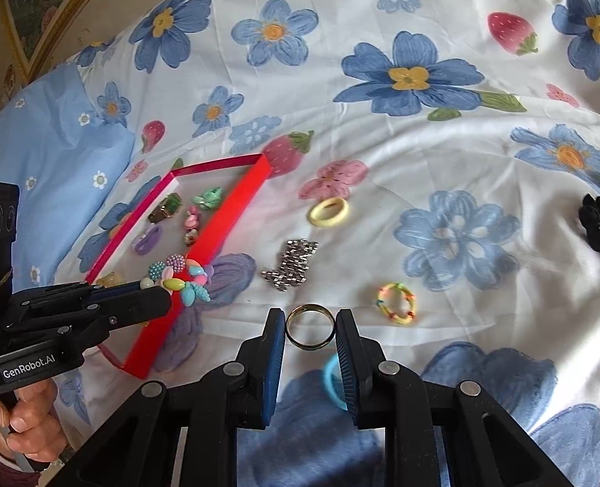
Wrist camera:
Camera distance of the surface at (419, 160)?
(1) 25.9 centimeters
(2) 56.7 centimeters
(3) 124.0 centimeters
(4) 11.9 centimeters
1
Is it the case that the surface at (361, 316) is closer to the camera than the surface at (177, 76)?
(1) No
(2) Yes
2
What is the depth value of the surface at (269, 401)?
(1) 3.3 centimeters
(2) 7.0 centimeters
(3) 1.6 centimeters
2
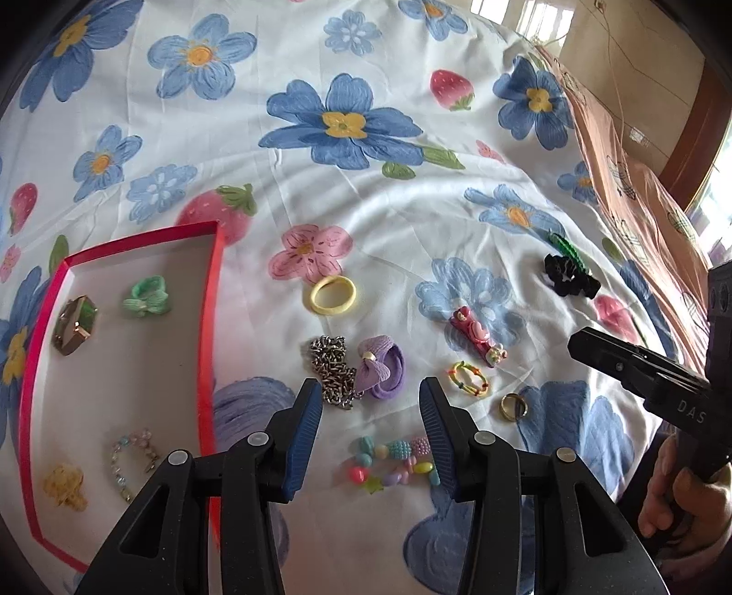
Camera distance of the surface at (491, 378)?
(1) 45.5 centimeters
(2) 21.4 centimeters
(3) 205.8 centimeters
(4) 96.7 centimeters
2
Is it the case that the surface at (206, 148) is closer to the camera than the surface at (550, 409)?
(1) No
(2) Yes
1
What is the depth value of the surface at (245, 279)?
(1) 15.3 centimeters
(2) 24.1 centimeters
2
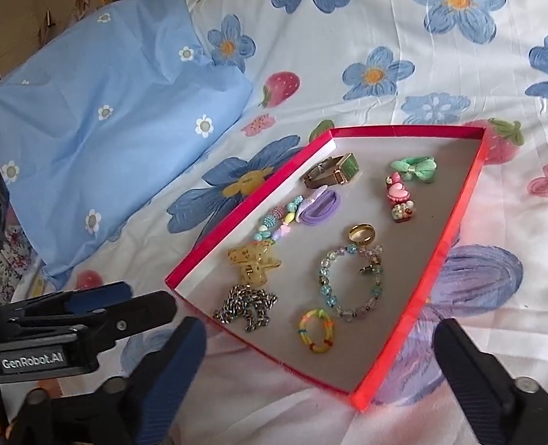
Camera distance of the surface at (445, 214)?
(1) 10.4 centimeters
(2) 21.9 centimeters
2
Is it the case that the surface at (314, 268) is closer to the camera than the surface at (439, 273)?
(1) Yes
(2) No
2
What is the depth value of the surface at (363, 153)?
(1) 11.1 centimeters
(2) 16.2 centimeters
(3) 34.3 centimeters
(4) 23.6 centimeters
3
